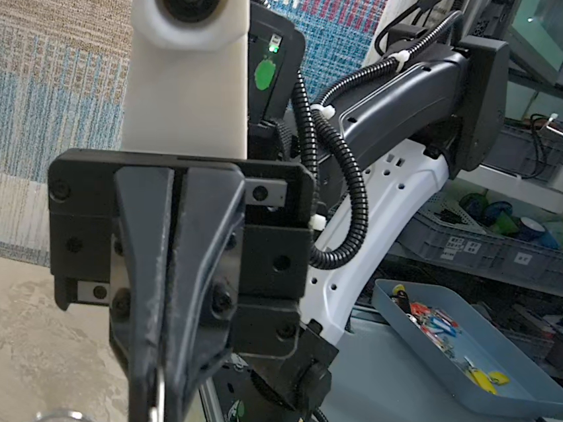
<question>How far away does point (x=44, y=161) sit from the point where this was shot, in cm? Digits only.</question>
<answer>61.3</answer>
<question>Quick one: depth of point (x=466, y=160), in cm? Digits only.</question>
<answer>46.7</answer>
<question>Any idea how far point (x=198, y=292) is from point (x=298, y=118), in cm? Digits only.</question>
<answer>20.0</answer>
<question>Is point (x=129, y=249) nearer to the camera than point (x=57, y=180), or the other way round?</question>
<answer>point (x=129, y=249)</answer>
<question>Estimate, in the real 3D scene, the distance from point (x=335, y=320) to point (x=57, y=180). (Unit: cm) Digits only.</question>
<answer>34.3</answer>
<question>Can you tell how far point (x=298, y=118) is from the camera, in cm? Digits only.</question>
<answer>29.6</answer>
